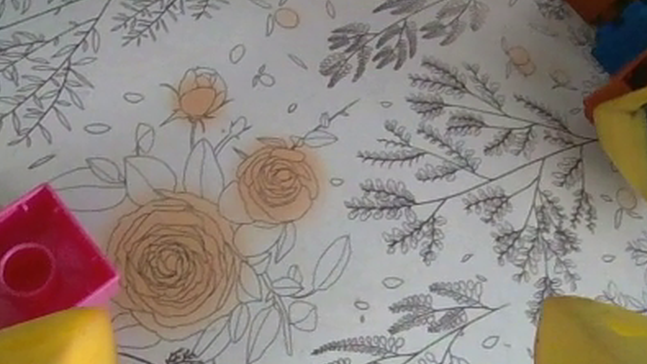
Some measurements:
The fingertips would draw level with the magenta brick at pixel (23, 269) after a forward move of 2.1 inches.
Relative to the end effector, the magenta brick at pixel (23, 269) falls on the left.
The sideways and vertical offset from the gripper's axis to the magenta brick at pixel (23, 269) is 2.9 inches left and 1.3 inches down.
